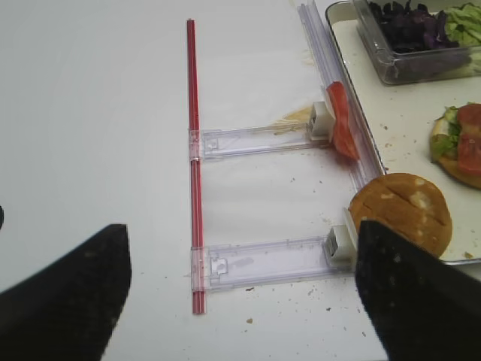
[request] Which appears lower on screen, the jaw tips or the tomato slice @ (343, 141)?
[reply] the jaw tips
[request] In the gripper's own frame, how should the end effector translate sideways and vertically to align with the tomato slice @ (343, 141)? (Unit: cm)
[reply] right 10, then down 4
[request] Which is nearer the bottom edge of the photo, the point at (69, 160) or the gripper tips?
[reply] the gripper tips
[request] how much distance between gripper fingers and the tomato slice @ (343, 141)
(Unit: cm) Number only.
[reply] 26
